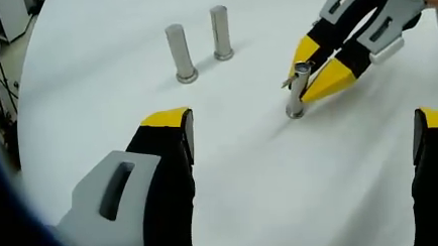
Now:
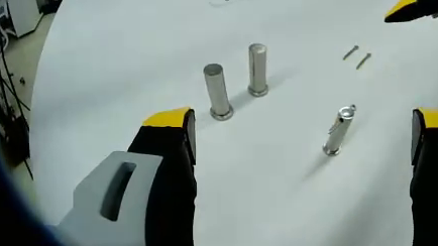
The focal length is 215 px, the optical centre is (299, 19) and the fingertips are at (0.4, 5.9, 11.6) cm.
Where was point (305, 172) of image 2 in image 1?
[266, 133]
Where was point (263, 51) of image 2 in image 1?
[224, 12]
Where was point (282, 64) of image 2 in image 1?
[249, 30]
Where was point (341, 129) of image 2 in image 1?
[299, 86]
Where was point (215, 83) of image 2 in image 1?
[177, 44]
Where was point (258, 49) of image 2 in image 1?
[218, 10]
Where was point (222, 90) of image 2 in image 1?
[184, 51]
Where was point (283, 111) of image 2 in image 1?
[246, 73]
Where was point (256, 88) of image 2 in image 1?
[221, 52]
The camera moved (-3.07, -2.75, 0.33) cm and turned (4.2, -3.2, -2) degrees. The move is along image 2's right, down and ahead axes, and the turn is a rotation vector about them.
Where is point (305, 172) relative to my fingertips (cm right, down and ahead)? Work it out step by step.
Match in image 1: (266, 133)
Lens distortion: too large to triangulate
Estimated depth: about 16.2 cm
Right of the camera: about 0.6 cm
Down from the camera: about 14.2 cm
From the fingertips = (right, down, depth) - fingertips = (0.6, 14.2, 16.2) - (0.4, 5.9, 11.6) = (0.2, 8.3, 4.6) cm
Would the fingertips close on that exact spot? no
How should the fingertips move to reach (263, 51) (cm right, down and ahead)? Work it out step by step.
Match in image 1: (224, 12)
Lens distortion: too large to triangulate
Estimated depth: about 22.5 cm
Right of the camera = (x - centre x) * depth / focal length = (263 - 299) * 22.5 / 215 = -3.8 cm
Down from the camera = (y - centre y) * depth / focal length = (51 - 19) * 22.5 / 215 = 3.3 cm
From the fingertips = (right, down, depth) - fingertips = (-3.8, 3.3, 22.5) - (0.4, 5.9, 11.6) = (-4.2, -2.6, 10.9) cm
Would the fingertips close on that exact spot? no
